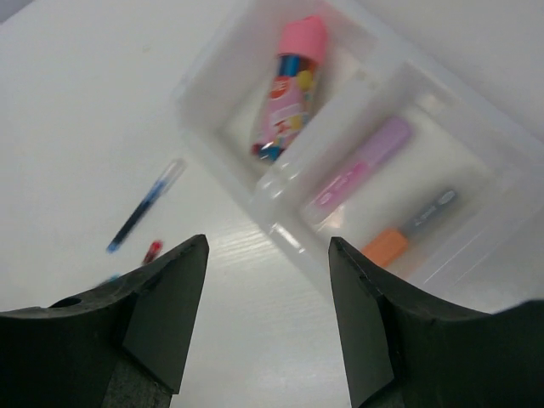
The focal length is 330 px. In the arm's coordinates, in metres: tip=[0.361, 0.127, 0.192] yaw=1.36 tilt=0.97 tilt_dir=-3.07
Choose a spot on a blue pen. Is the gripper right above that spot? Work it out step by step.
Blue pen: pixel (176, 166)
Where the gripper would land: (342, 230)
Offset right in the picture ≈ -0.185 m
Offset up in the picture ≈ 0.069 m
Picture right, in the arm's axes = (cos(yaw), sin(yaw)) = (cos(1.36), sin(1.36)) = (0.209, 0.978)
Picture up, in the arm's axes = (-sin(yaw), cos(yaw)) = (-0.978, 0.209)
Move = offset right × picture right + offset up × picture up = -0.185 × (0.209, 0.978) + 0.069 × (-0.978, 0.209) = (-0.106, -0.167) m
Target = tip + move = (0.361, 0.127) + (-0.106, -0.167) = (0.255, -0.040) m
Length of the move = √((-0.106)² + (-0.167)²) = 0.198 m
Lined up (within 0.02 m)? 0.198 ≥ 0.02, so no
